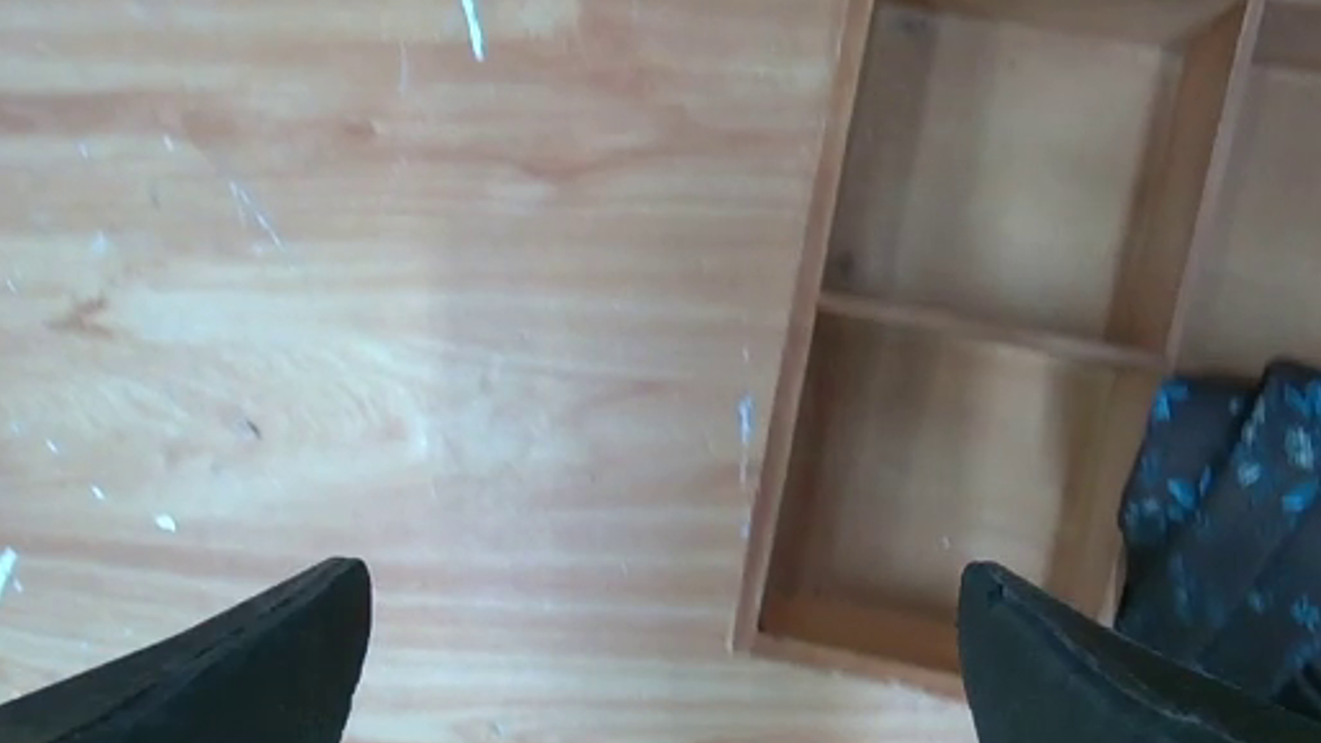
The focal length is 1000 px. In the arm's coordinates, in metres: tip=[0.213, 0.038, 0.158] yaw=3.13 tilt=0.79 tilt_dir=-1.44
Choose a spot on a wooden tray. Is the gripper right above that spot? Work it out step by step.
Wooden tray: pixel (800, 361)
Where the gripper would land: (750, 481)
Offset right in the picture ~ 0.017 m
Offset up in the picture ~ 0.034 m
Picture right, in the arm's axes = (cos(yaw), sin(yaw)) = (cos(3.13), sin(3.13)) = (-1.000, 0.012)
Picture up, in the arm's axes = (-sin(yaw), cos(yaw)) = (-0.012, -1.000)
Move = offset right * picture right + offset up * picture up = 0.017 * (-1.000, 0.012) + 0.034 * (-0.012, -1.000) = (-0.017, -0.034) m
Target = tip + move = (0.213, 0.038) + (-0.017, -0.034) = (0.196, 0.004) m
Length of the move = sqrt((-0.017)**2 + (-0.034)**2) = 0.038 m
Lined up (within 0.02 m)? 0.038 >= 0.02, so no
